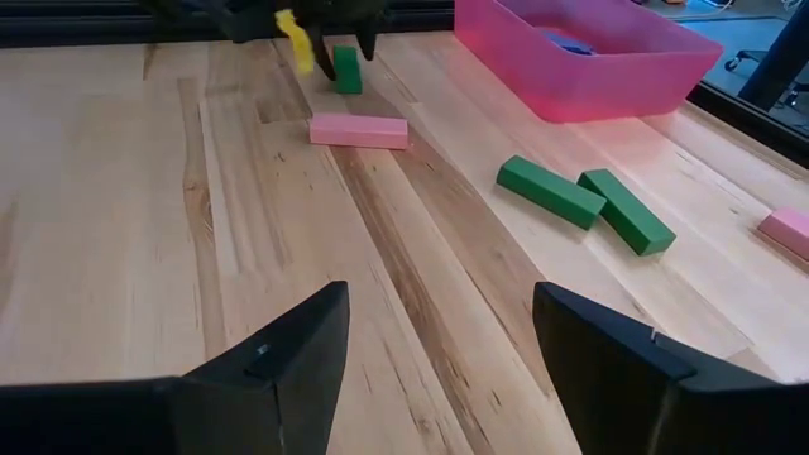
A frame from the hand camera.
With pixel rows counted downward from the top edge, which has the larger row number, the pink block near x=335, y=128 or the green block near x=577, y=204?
The green block
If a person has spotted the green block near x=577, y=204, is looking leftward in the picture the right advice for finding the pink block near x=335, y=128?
Yes
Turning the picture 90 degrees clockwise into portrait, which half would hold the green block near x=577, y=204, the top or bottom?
Bottom
